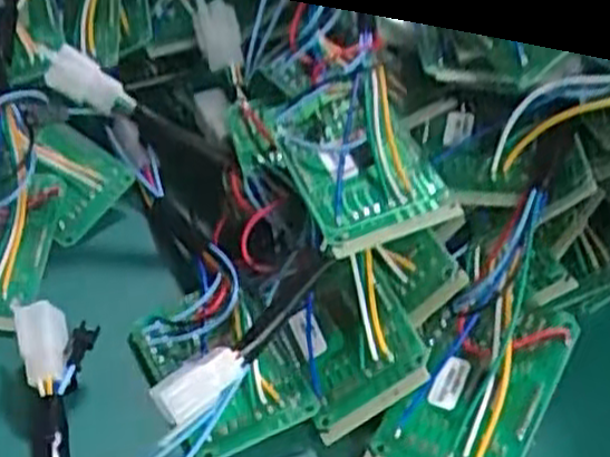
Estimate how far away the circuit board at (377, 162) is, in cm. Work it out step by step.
Opposite edges: (320, 85), (399, 238)
Physical size ≈ 6.4 cm
Size in the image = √((399 − 320)² + (238 − 85)²) = 172 px
Focal length ≈ 880 px
Depth = focal length × physical size / size in the image = 880 × 6.4 / 172 = 32.7 cm
